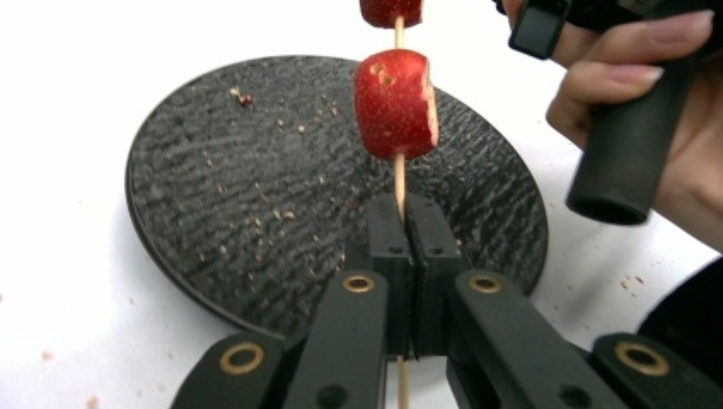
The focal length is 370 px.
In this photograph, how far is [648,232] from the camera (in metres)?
0.239

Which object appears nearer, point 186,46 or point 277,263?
point 277,263

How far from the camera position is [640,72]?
11.6cm

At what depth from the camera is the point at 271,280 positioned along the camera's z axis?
0.143 meters

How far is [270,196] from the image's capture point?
0.179m

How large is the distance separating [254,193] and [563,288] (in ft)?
0.540

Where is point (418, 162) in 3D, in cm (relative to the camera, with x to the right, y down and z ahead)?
(3.4, -2.5, 22.3)

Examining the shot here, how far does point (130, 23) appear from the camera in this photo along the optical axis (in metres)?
0.278

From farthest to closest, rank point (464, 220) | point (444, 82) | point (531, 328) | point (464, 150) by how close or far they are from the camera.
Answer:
1. point (444, 82)
2. point (464, 150)
3. point (464, 220)
4. point (531, 328)

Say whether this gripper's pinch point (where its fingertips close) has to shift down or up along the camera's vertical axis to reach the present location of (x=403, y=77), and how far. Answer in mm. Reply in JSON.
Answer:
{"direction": "up", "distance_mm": 39}

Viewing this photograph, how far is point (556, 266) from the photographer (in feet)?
0.664

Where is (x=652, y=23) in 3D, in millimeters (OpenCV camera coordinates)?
(91, -57, 115)

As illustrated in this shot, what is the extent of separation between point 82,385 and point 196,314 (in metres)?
0.040

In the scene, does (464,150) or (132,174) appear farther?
(464,150)

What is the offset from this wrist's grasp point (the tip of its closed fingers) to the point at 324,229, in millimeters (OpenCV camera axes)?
(-27, 4, 60)

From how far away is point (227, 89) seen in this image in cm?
21.6

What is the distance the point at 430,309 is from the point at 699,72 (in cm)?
12.8

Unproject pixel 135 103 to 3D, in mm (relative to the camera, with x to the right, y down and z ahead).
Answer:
(-135, -61, 220)

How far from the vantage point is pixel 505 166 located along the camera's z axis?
221mm

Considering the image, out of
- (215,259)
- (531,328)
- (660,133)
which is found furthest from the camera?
(215,259)

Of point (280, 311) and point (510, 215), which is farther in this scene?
point (510, 215)

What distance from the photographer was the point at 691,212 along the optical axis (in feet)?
0.397

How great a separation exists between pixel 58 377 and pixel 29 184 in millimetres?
96

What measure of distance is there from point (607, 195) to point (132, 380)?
166mm

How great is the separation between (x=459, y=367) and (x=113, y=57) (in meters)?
0.285

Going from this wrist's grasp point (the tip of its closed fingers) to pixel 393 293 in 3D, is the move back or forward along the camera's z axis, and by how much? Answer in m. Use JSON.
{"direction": "back", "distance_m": 0.035}

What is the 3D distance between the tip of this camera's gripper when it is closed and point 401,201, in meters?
0.013
